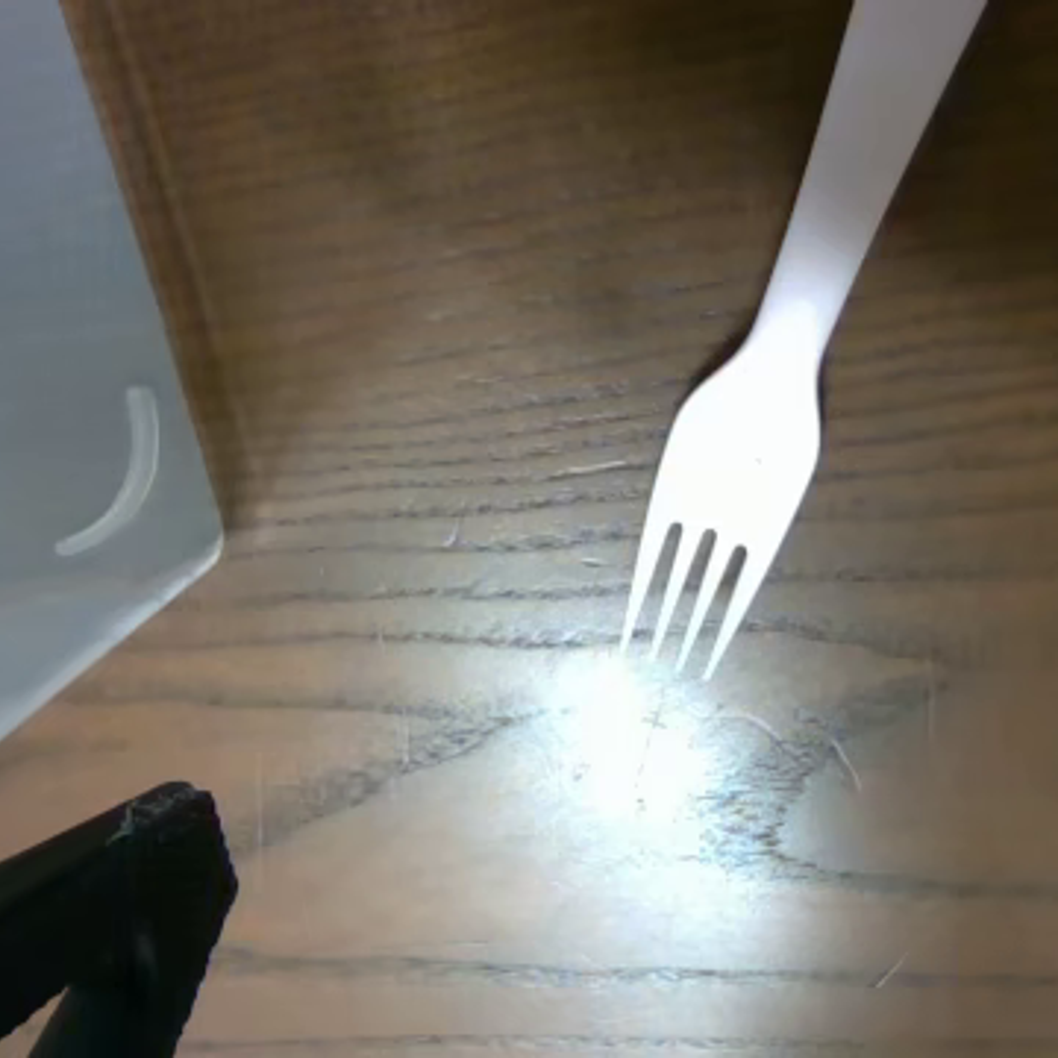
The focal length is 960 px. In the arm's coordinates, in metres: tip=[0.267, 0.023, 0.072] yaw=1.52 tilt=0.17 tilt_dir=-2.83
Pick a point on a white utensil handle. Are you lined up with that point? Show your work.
White utensil handle: at (883, 83)
Going straight down, the gripper lands at: (698, 592)
Offset right in the image ≈ 0.027 m
Offset up in the image ≈ 0.085 m
Image right, in the arm's axes = (cos(yaw), sin(yaw)) = (cos(1.52), sin(1.52)) = (0.051, 0.999)
Image up, in the arm's axes = (-sin(yaw), cos(yaw)) = (-0.999, 0.051)
Move = offset right × image right + offset up × image up = 0.027 × (0.051, 0.999) + 0.085 × (-0.999, 0.051) = (-0.084, 0.031) m
Goal = tip + move = (0.267, 0.023) + (-0.084, 0.031) = (0.183, 0.054) m
Length of the move = √((-0.084)² + 0.031²) = 0.090 m
Lined up (within 0.02 m)? 0.090 ≥ 0.02, so no
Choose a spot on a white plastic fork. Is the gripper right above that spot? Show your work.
White plastic fork: at (745, 436)
Going straight down, the gripper lands at: (698, 592)
Offset right in the image ≈ 0.007 m
Offset up in the image ≈ 0.030 m
Image right, in the arm's axes = (cos(yaw), sin(yaw)) = (cos(1.52), sin(1.52)) = (0.051, 0.999)
Image up, in the arm's axes = (-sin(yaw), cos(yaw)) = (-0.999, 0.051)
Move = offset right × image right + offset up × image up = 0.007 × (0.051, 0.999) + 0.030 × (-0.999, 0.051) = (-0.030, 0.009) m
Goal = tip + move = (0.267, 0.023) + (-0.030, 0.009) = (0.237, 0.032) m
Length of the move = √((-0.030)² + 0.009²) = 0.031 m
Lined up (within 0.02 m)? 0.031 ≥ 0.02, so no
